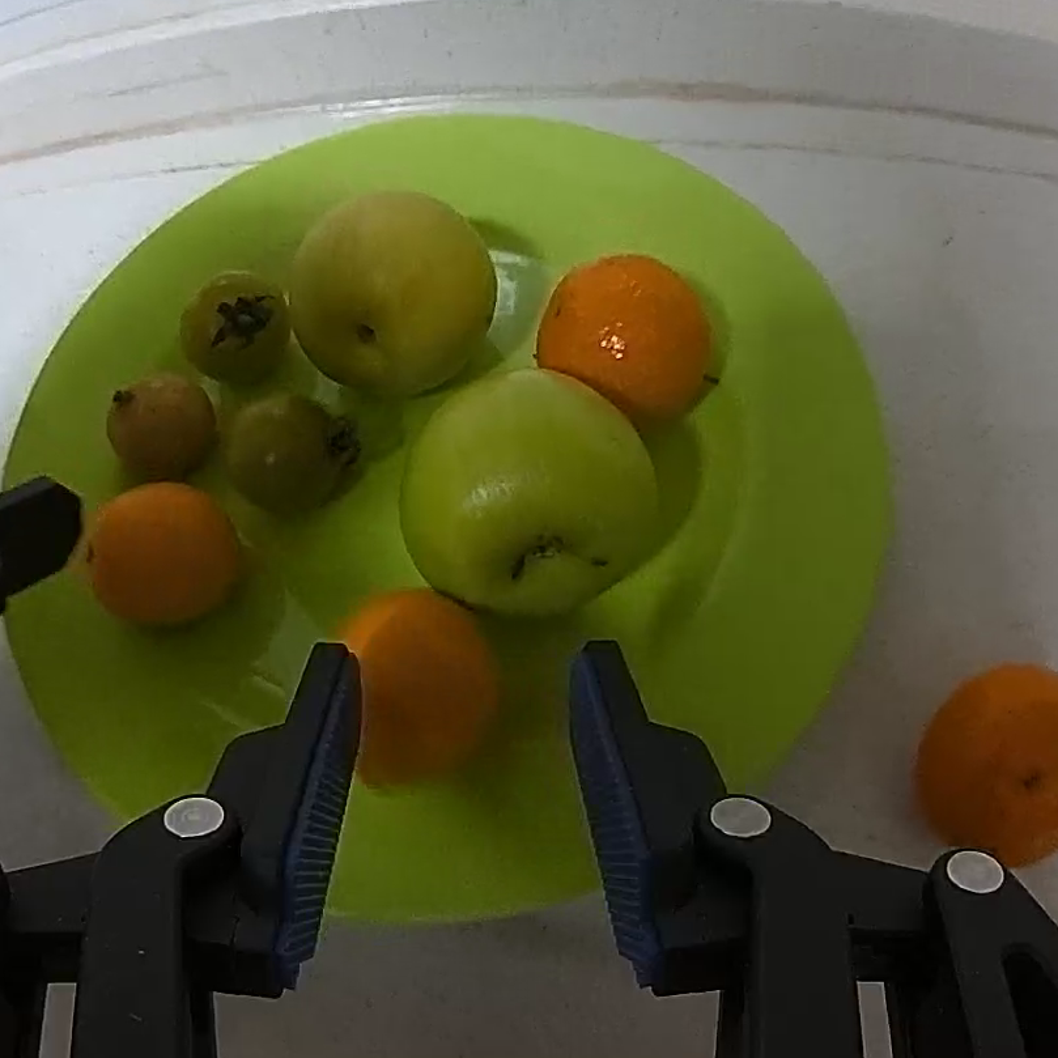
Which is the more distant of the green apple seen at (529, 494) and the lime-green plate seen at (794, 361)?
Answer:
The lime-green plate
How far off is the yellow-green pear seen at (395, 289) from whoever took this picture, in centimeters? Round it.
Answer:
17 centimeters
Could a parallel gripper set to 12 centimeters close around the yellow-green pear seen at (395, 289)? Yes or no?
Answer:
Yes
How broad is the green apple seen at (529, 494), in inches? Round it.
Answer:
2 inches
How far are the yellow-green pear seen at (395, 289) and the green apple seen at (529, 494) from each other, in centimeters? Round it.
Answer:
6 centimeters
